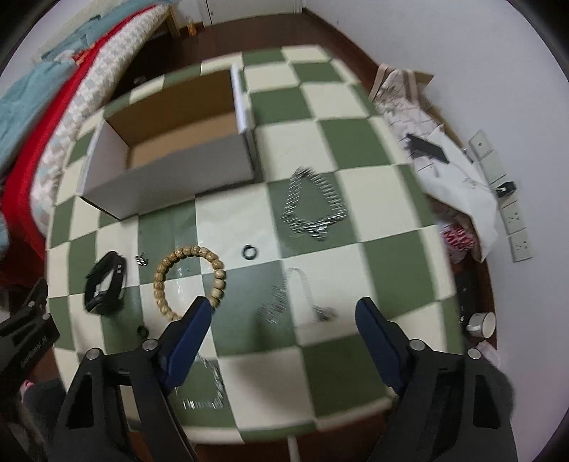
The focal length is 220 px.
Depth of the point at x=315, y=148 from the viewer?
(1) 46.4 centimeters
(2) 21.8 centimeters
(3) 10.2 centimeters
2
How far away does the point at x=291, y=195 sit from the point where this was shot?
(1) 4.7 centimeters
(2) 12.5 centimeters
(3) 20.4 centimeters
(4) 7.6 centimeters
3
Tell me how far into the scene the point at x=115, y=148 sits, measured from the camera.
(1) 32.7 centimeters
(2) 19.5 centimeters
2
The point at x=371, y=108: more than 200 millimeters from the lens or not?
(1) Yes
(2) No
1
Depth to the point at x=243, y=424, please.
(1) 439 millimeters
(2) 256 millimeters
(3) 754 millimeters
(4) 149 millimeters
4
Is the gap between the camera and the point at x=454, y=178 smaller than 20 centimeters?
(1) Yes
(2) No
2
